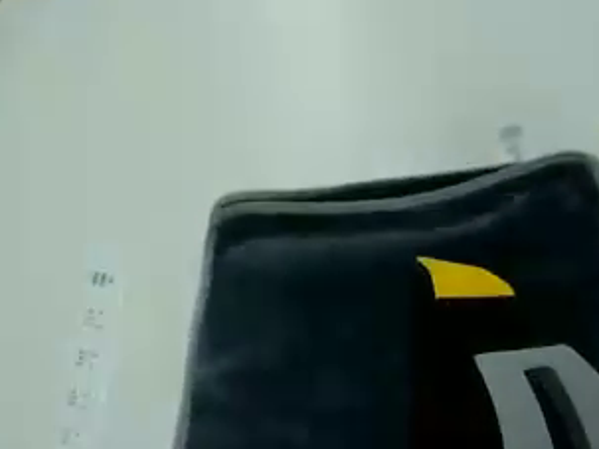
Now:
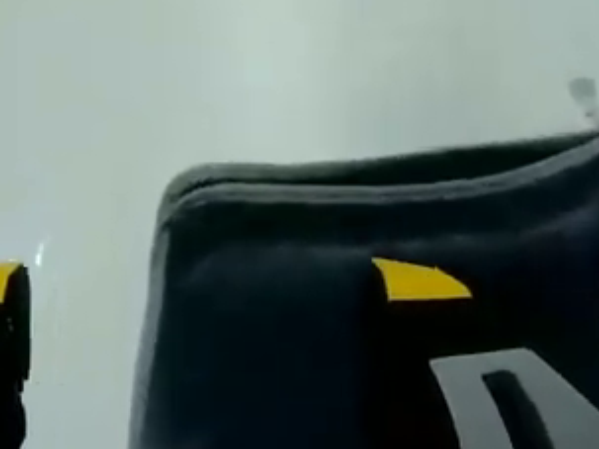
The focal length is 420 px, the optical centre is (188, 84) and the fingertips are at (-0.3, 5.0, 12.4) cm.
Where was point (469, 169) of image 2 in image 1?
[412, 190]
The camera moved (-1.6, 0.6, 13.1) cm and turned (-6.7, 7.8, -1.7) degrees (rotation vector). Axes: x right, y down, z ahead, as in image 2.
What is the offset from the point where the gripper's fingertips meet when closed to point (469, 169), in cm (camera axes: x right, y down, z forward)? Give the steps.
Match in image 1: (412, 190)
Lens distortion: too large to triangulate
Depth by eye ≈ 17.5 cm
Right of the camera ≈ 14.2 cm
Down from the camera ≈ 4.3 cm
From the fingertips = (right, down, depth) − fingertips = (14.2, 4.3, 17.5) − (-0.3, 5.0, 12.4) = (14.5, -0.7, 5.1) cm
Between the fingers? no
